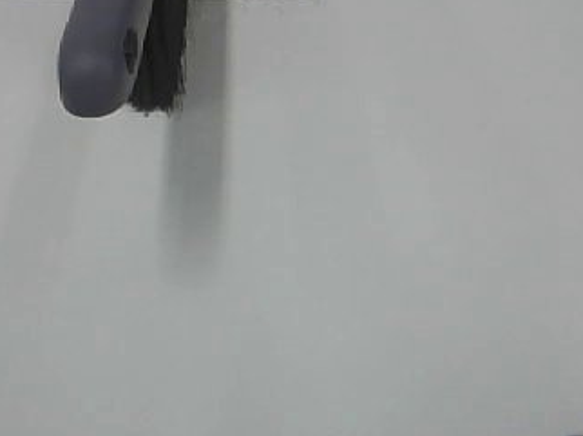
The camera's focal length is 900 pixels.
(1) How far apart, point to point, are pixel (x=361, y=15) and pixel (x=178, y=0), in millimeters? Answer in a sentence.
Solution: The direct distance between pixel (x=361, y=15) and pixel (x=178, y=0) works out to 116 mm.
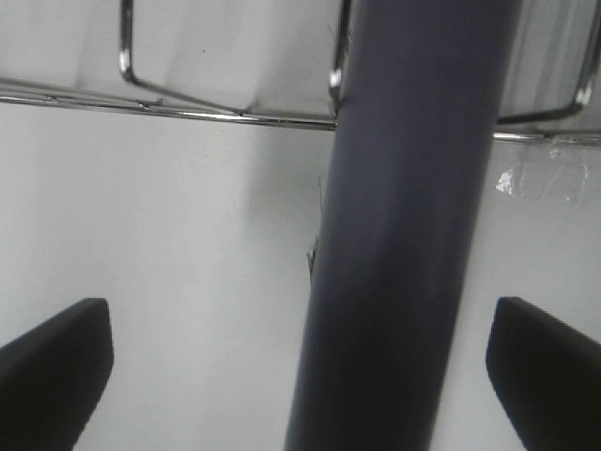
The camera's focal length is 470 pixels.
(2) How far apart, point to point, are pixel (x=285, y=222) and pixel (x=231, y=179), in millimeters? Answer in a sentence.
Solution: The direct distance between pixel (x=285, y=222) and pixel (x=231, y=179) works out to 29 mm.
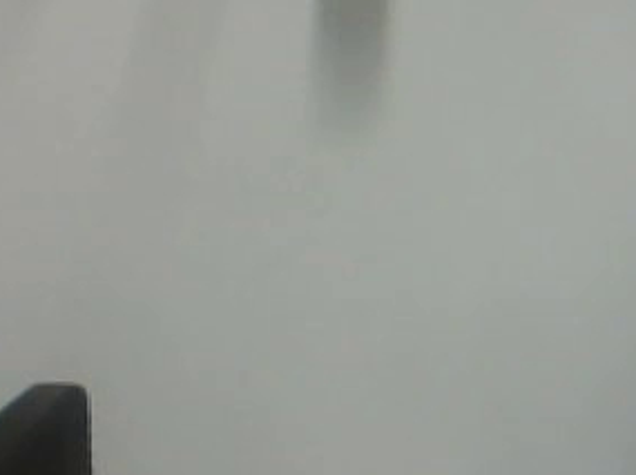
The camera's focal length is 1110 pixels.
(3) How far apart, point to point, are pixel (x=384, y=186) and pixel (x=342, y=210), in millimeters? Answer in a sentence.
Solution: The direct distance between pixel (x=384, y=186) and pixel (x=342, y=210) works out to 20 mm.
